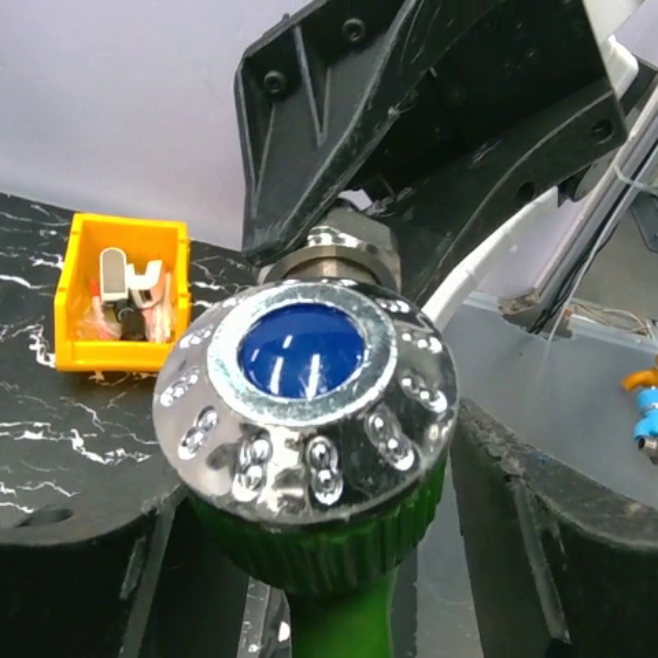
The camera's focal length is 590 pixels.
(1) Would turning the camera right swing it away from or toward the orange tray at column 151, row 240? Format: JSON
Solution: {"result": "away from"}
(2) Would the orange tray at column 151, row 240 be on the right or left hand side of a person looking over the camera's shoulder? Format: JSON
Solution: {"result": "left"}
